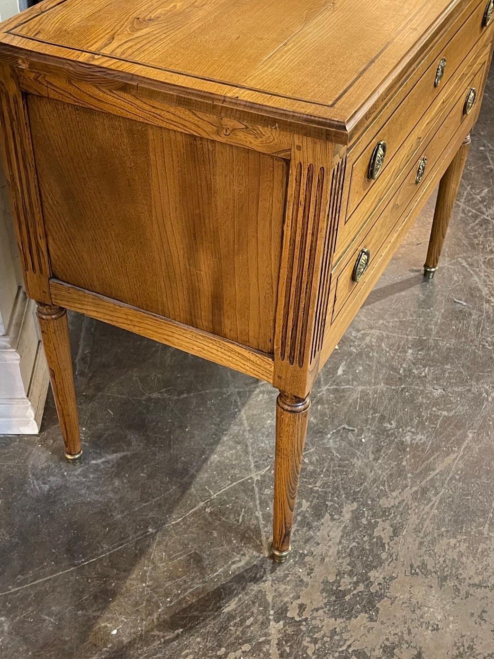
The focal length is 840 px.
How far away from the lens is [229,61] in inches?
43.8

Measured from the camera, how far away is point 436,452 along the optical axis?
177 cm

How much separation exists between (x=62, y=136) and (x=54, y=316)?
38 centimetres

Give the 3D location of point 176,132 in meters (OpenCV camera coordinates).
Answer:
(-0.09, -0.26, 1.11)

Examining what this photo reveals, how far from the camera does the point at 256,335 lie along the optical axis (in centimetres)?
127

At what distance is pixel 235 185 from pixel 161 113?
0.14 metres

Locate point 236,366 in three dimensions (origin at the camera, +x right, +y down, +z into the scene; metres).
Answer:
(-0.02, 0.06, 1.33)

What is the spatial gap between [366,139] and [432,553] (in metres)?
0.82

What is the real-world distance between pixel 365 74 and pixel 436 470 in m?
0.92

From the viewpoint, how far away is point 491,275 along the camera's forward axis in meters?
2.25

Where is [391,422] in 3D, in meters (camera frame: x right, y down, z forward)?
(0.31, 0.20, 1.83)

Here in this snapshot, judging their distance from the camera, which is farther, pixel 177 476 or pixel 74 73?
pixel 177 476

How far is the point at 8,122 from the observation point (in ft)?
4.04

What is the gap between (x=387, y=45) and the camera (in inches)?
46.1

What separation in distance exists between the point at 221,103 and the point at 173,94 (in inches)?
2.7

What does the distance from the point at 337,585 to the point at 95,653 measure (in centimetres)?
44

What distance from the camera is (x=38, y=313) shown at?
58.2 inches

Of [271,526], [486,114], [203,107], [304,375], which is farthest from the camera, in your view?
[486,114]

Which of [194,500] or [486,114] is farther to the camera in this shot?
[486,114]

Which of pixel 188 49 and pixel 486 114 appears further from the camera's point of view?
pixel 486 114

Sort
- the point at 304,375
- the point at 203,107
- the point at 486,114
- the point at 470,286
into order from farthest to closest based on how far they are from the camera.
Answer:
the point at 486,114, the point at 470,286, the point at 304,375, the point at 203,107

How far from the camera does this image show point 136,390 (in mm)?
1871

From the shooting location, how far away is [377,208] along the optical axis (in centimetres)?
133
